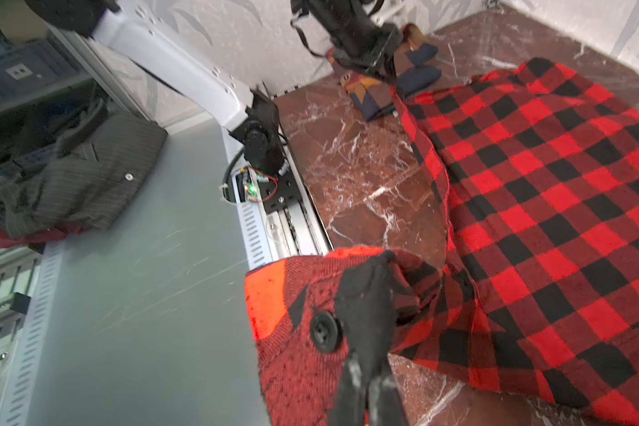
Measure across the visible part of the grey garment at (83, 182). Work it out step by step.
True size ≈ 17.5 cm
Edges: (55, 148), (115, 220)
Apparent size = √((115 - 55)² + (220 - 148)²) = 94 px
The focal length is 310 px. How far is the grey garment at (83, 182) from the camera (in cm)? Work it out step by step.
Distance = focal length × true size / apparent size = 310 × 17.5 / 94 = 57.7 cm
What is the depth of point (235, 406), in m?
0.39
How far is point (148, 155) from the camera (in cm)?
67.8
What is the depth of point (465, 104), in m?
0.64
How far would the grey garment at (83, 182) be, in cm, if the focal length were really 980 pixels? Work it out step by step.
Distance = focal length × true size / apparent size = 980 × 17.5 / 94 = 182.4 cm
